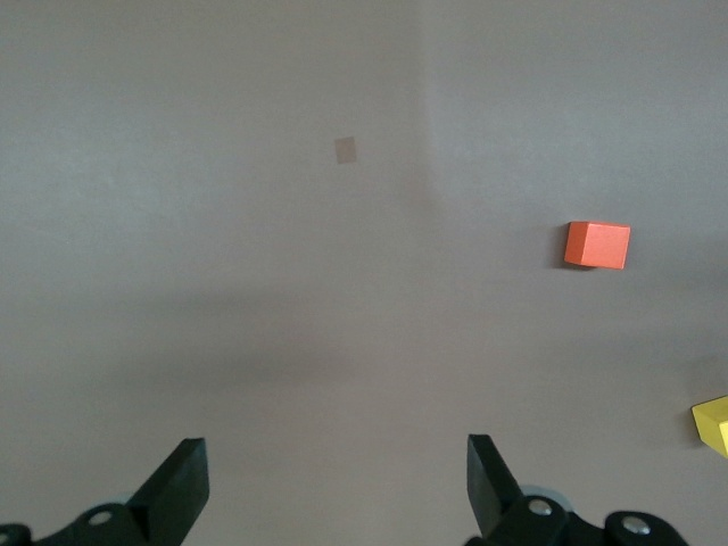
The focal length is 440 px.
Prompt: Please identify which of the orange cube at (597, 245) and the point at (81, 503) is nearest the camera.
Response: That would be the orange cube at (597, 245).

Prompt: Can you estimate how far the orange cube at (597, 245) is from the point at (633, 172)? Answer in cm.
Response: Around 10.9 cm.

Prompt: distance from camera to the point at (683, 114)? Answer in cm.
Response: The depth is 50.5 cm.

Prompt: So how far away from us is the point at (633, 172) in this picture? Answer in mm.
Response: Approximately 515 mm.

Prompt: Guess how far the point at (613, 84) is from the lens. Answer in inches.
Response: 19.8 in, roughly.

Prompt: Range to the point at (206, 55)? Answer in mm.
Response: Around 512 mm.

